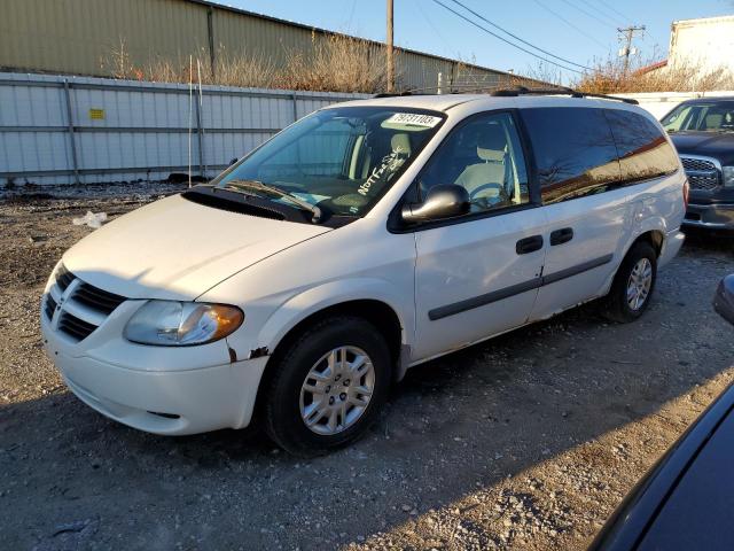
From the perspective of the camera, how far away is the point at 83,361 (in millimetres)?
2695

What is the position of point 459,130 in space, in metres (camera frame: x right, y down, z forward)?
(0.53, -0.83, 3.45)

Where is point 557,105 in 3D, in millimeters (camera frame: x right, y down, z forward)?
(1319, -1176, 4180)

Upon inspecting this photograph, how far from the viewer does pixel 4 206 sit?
9328 millimetres

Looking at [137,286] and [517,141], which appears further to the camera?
[517,141]

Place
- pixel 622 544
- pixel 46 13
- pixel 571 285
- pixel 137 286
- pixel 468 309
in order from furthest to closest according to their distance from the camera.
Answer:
pixel 46 13 → pixel 571 285 → pixel 468 309 → pixel 137 286 → pixel 622 544

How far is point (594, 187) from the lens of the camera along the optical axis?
4.20 meters

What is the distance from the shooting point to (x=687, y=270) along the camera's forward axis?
6723mm

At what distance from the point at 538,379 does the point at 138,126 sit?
36.3 feet

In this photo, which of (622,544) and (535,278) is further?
(535,278)

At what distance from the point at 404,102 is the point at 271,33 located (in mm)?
21352

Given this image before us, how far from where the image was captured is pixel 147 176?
12938 millimetres

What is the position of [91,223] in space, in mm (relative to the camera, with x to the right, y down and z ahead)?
(-3629, -687, 7965)

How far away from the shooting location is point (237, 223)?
3.07 m

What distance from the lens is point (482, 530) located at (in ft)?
8.34

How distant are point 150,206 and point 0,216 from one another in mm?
6060

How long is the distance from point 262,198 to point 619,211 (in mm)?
2610

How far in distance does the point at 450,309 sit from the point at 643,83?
2184 cm

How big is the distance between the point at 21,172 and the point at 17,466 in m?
9.95

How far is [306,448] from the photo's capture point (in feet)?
9.59

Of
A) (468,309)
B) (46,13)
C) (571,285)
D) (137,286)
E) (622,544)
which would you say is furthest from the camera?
(46,13)

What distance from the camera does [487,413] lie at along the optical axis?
3.50 meters
